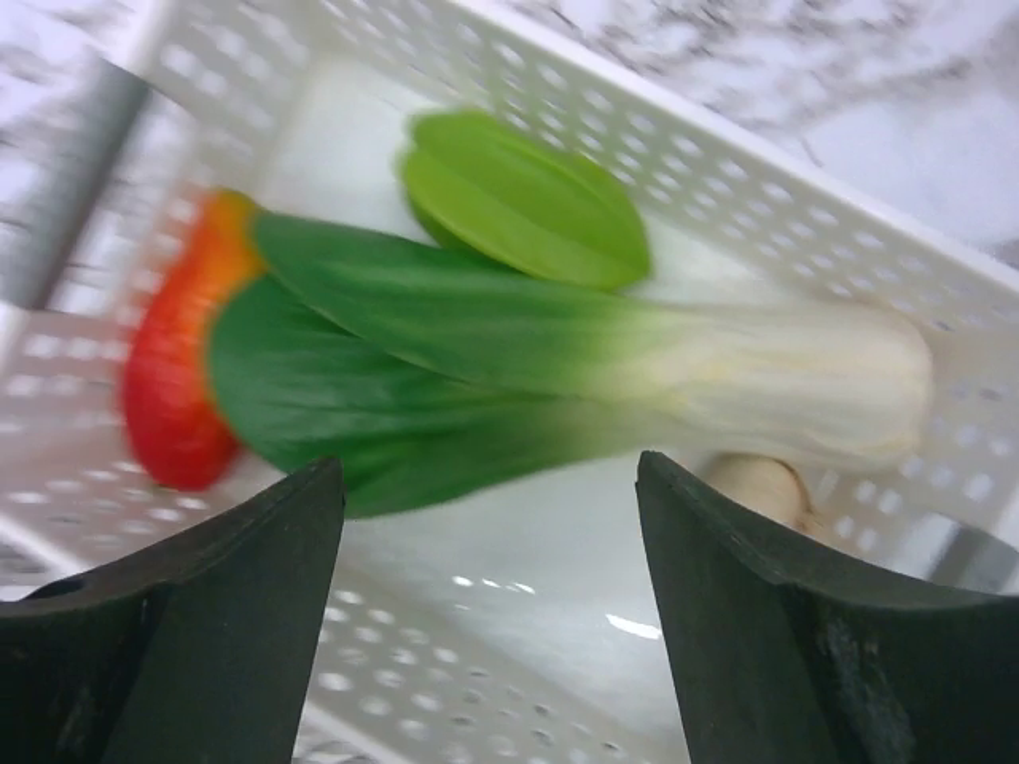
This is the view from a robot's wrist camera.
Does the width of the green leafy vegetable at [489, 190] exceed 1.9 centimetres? yes
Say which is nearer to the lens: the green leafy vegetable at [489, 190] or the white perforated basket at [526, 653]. Between the green leafy vegetable at [489, 190] and the white perforated basket at [526, 653], the one that comes first in depth is the green leafy vegetable.
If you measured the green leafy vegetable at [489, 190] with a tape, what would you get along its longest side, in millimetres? Physically, the green leafy vegetable at [489, 190] is about 87 millimetres in length.
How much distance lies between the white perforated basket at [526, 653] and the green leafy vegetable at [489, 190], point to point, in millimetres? The segment joining the white perforated basket at [526, 653] and the green leafy vegetable at [489, 190] has a length of 188 millimetres.
